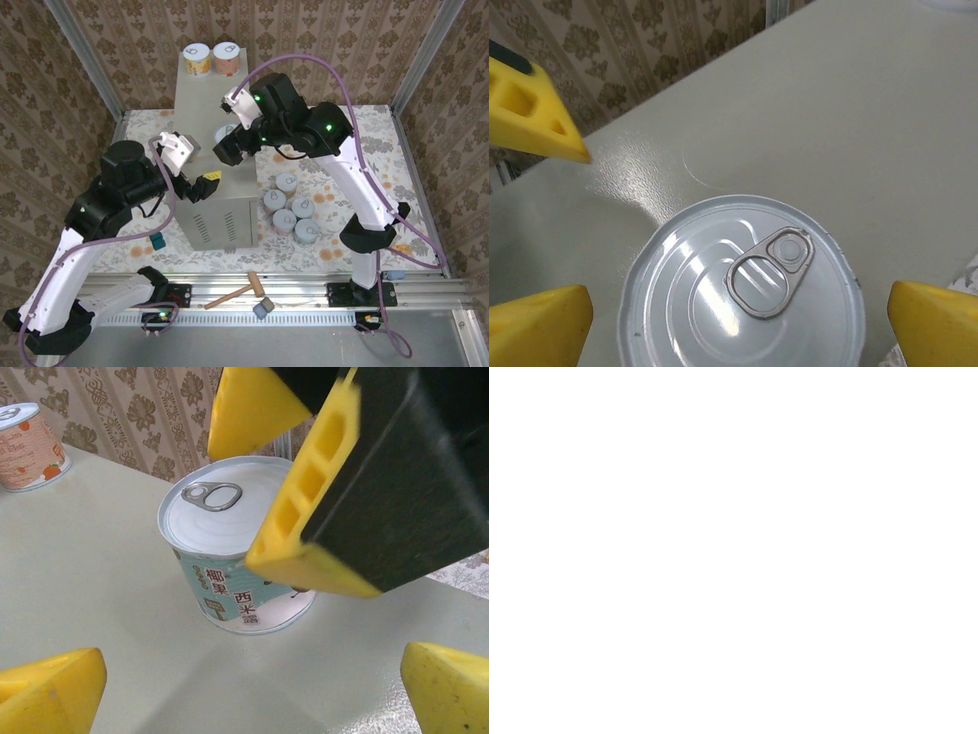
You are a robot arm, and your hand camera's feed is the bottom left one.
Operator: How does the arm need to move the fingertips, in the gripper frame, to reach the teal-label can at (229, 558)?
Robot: 9 millimeters to the left, 17 millimeters up and 36 millimeters forward in the gripper frame.
